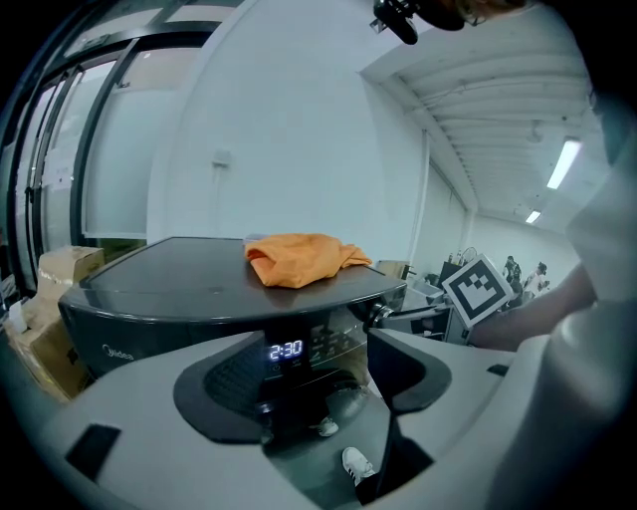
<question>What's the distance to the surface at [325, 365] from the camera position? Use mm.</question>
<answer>202 mm.</answer>
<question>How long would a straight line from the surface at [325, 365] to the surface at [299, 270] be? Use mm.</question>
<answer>152 mm.</answer>
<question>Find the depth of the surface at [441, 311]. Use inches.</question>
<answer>6.1 in.</answer>
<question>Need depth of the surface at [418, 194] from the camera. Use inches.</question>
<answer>58.2 in.</answer>
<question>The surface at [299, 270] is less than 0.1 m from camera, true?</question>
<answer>No.</answer>
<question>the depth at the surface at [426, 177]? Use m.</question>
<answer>1.431 m.</answer>
